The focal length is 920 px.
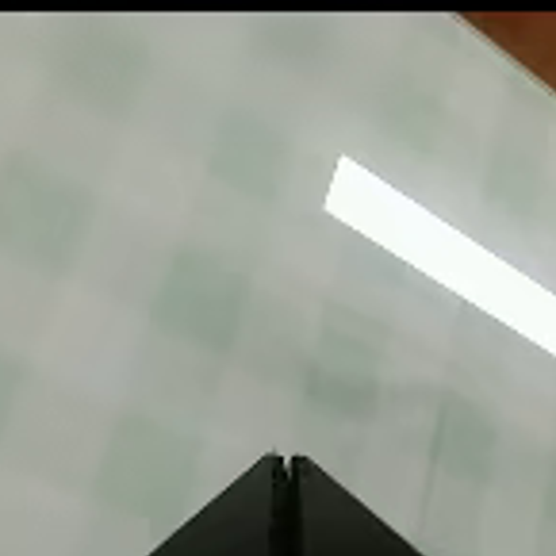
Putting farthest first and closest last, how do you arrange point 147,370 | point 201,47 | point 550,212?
point 550,212, point 201,47, point 147,370

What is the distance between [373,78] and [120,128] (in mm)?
153

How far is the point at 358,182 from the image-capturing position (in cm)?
46.7

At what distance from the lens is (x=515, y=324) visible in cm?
49.5

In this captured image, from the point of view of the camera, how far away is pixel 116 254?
38.7 cm

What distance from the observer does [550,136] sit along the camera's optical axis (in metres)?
0.56

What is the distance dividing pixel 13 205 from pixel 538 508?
0.30 meters

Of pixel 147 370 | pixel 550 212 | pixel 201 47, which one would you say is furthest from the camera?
pixel 550 212

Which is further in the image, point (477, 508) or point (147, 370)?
point (477, 508)

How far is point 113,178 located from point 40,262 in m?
0.05

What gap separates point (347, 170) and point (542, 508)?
0.20 meters

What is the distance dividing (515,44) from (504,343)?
0.19 metres

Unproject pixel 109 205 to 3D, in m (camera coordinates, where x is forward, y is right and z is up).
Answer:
(0.392, -0.071, 0.030)

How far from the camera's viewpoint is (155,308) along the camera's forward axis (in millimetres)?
388

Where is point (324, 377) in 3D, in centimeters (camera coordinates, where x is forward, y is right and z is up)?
(42.0, 2.1, -4.6)

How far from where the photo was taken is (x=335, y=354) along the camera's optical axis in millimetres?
428

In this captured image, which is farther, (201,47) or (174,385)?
(201,47)

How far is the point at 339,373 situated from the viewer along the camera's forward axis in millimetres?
426

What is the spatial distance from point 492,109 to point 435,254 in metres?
0.11

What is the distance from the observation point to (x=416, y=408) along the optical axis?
17.44 inches

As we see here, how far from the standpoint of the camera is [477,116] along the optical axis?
1.730 ft

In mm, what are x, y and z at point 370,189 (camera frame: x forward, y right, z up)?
(470, 47, 44)
